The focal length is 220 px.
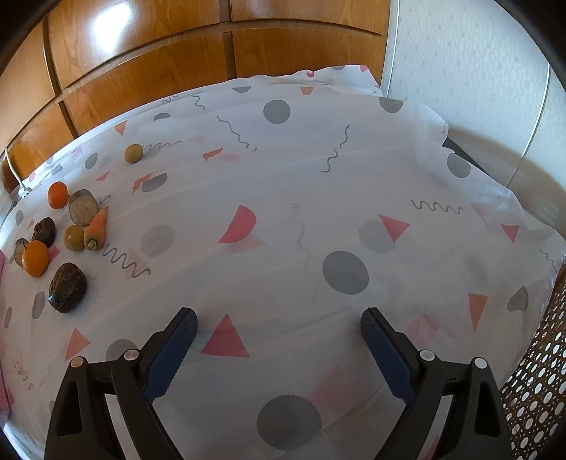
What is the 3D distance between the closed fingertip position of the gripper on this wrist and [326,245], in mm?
51

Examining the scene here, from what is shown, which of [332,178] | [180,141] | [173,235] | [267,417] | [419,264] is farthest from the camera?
[180,141]

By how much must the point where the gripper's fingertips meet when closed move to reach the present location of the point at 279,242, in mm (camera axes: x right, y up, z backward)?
(0, 40, -16)

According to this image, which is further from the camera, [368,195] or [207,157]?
[207,157]

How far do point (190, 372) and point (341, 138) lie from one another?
253mm

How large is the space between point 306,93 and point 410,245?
291mm

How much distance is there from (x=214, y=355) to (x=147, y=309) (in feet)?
0.177

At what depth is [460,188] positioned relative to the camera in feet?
0.575

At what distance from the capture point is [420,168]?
198mm

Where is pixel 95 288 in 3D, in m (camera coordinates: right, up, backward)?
(-0.144, -0.032, -0.124)

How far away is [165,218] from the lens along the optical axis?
0.162m

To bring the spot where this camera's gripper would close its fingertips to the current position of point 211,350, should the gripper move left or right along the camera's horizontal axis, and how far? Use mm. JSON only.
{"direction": "left", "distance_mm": 37}

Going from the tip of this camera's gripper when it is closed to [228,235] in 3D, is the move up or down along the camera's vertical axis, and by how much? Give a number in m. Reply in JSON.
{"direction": "up", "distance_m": 0.044}

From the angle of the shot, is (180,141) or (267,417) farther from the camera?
(180,141)

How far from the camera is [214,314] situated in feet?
0.380

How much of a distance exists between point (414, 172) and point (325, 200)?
0.122 m

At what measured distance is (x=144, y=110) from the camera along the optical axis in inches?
12.16

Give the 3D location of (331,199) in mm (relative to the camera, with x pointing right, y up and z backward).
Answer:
(43, 38, -168)

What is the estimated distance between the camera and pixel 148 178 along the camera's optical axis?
199mm

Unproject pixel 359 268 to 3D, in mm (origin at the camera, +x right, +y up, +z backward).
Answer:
(52, -13, -131)

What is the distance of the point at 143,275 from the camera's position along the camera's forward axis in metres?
0.131

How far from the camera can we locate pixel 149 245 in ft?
0.482

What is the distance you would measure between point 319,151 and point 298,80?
0.815ft

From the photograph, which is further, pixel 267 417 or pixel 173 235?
pixel 173 235

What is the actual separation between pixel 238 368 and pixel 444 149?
0.902 ft

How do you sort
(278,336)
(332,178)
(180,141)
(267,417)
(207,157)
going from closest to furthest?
(267,417)
(278,336)
(332,178)
(207,157)
(180,141)

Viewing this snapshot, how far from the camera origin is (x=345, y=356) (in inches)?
3.93
